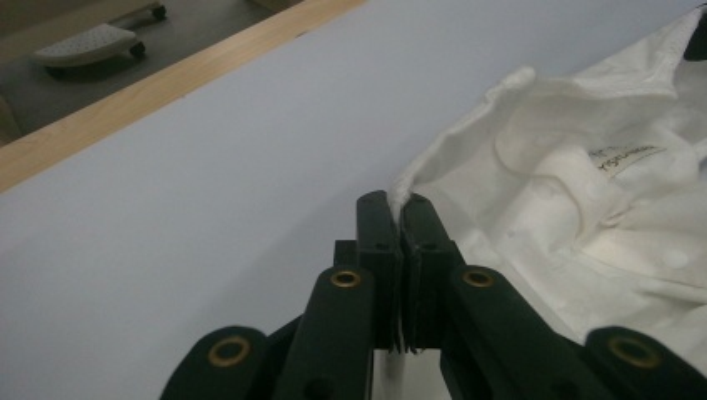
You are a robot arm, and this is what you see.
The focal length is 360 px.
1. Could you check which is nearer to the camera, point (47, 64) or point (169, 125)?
Point (169, 125) is closest.
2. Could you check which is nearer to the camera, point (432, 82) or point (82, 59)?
Point (432, 82) is closest.
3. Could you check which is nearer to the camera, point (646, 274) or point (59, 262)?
Point (646, 274) is closest.
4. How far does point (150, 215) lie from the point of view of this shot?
Point (150, 215) sits about 225 mm away.
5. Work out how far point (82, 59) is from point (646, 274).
The distance is about 1828 mm.
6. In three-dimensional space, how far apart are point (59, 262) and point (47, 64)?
Just about 1697 mm.
